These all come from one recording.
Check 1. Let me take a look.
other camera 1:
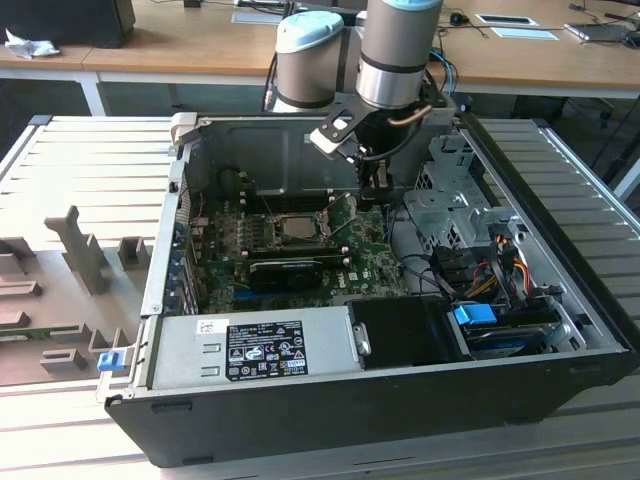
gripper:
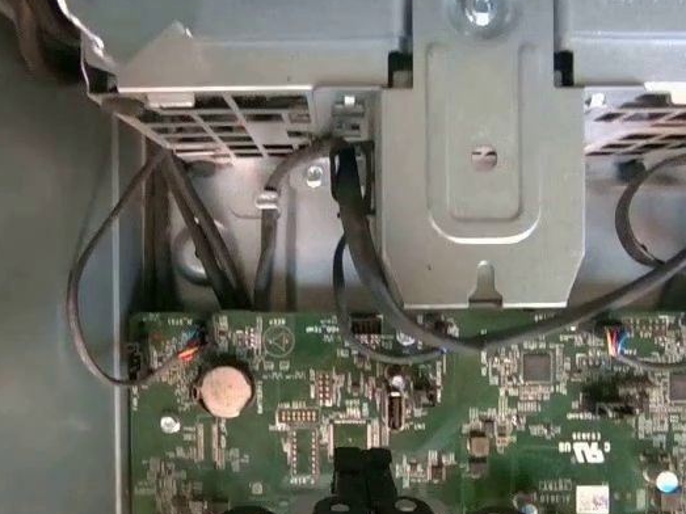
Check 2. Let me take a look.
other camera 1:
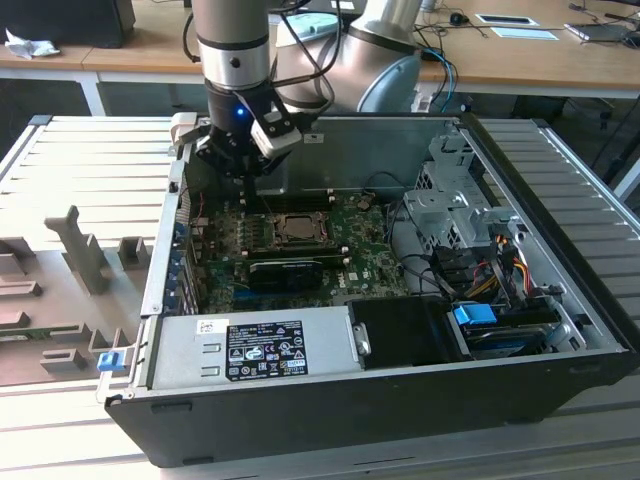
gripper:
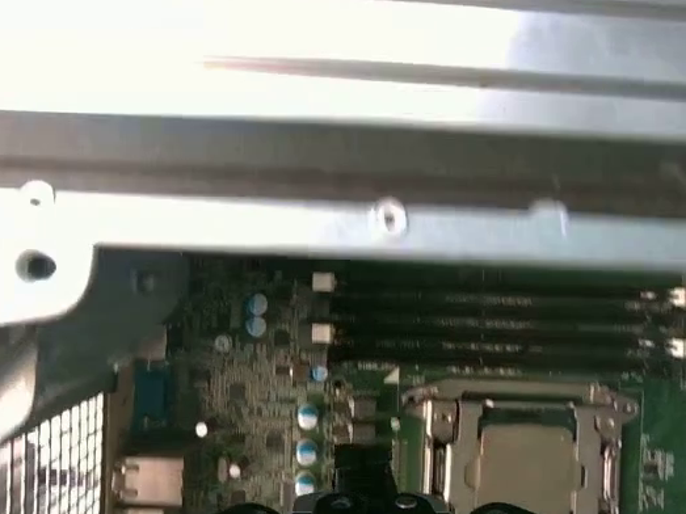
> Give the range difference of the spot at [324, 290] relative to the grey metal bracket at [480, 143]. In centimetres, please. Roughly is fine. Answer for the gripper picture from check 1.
10 cm.
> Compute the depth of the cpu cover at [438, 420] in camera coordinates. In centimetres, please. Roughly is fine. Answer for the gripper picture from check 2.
22 cm.
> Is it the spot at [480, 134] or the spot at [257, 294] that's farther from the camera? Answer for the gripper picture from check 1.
The spot at [257, 294].
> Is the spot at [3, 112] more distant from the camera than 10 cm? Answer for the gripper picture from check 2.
Nope.
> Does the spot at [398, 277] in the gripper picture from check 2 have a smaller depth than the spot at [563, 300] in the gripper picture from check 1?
Nope.
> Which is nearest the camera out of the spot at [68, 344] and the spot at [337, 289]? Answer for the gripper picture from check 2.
The spot at [68, 344].
